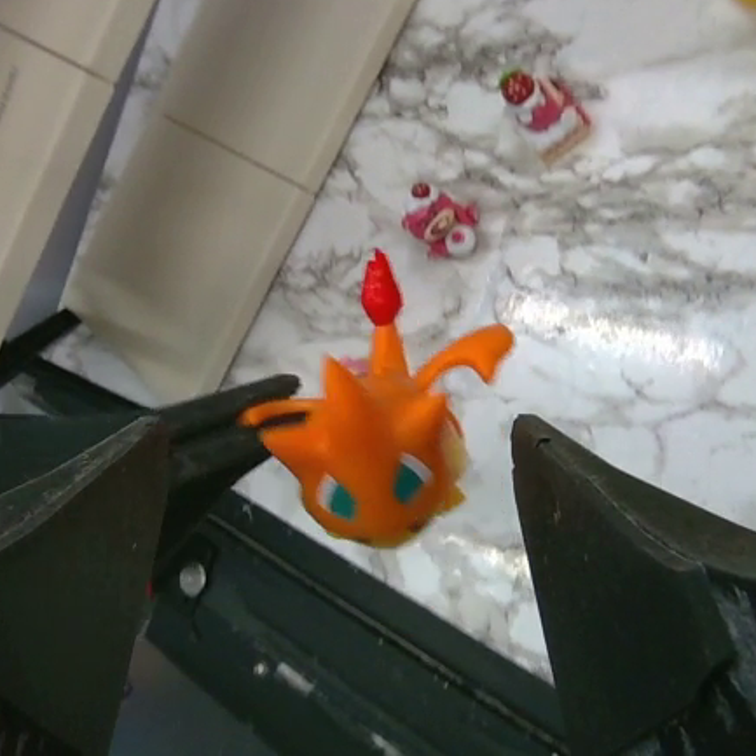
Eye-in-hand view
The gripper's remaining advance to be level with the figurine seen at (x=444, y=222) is 29.0 centimeters.
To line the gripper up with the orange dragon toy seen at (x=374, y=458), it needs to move 0.8 centimeters to the right.
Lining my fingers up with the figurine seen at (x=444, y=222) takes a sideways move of 6.3 centimeters to the right.
